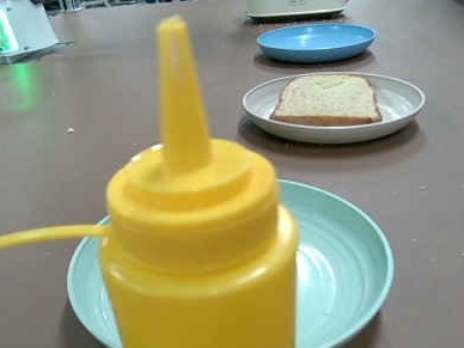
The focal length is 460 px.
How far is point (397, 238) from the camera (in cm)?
33.1
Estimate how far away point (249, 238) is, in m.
0.09
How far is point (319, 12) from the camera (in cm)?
106.6
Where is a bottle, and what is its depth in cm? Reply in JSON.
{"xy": [199, 347], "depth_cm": 9.8}
